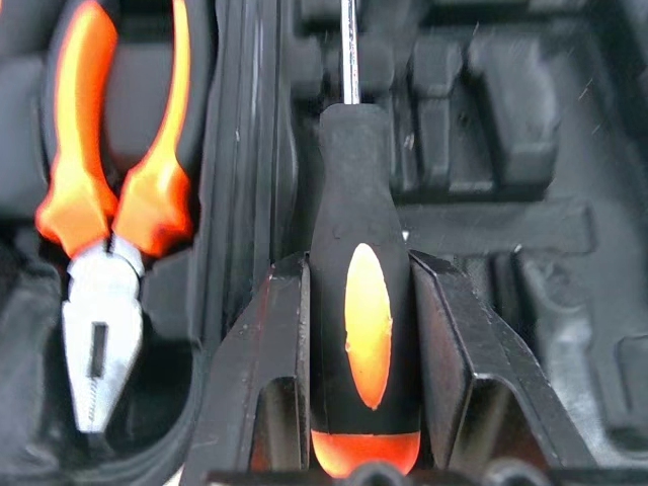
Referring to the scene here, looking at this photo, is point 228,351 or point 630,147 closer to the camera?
point 228,351

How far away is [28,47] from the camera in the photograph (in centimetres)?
13.3

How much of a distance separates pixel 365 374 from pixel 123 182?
9.8 centimetres

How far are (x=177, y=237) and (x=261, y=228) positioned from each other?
0.027 m

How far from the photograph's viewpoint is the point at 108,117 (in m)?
0.131

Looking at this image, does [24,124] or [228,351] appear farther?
[24,124]

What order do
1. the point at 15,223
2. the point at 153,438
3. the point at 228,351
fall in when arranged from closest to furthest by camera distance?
the point at 228,351, the point at 153,438, the point at 15,223

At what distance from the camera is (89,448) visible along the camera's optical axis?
0.325ft

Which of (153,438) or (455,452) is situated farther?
(153,438)

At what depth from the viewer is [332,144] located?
0.289ft

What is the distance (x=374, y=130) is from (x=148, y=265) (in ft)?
0.238

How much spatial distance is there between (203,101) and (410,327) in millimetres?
92

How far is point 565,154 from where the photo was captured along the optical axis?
0.132 m

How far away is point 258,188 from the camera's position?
11.2 centimetres

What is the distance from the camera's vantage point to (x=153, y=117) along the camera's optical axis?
5.07 inches

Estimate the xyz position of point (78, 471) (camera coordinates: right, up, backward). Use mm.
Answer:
(-60, -56, -96)

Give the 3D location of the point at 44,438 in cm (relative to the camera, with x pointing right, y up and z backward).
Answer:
(-7.1, -5.0, -10.0)

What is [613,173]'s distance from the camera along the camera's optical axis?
130 mm

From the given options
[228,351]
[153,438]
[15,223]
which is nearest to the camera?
[228,351]

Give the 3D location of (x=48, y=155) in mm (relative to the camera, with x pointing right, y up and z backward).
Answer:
(-85, 27, -121)

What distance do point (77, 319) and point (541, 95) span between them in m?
0.149

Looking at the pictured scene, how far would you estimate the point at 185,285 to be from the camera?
108mm
